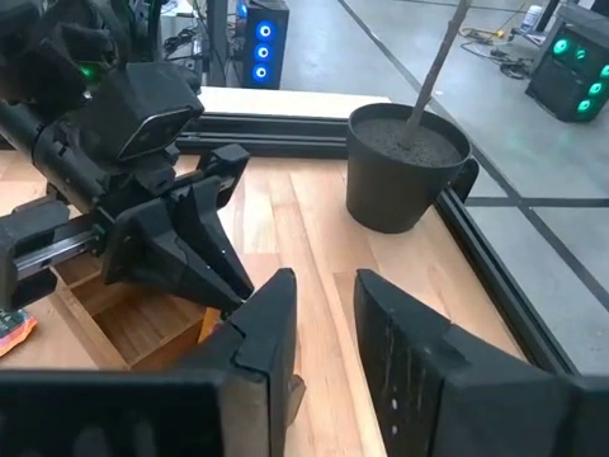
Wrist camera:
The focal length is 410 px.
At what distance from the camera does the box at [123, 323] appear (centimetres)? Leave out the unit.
30.1
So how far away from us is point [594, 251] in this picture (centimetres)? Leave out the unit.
176.3
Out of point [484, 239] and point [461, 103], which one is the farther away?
point [461, 103]
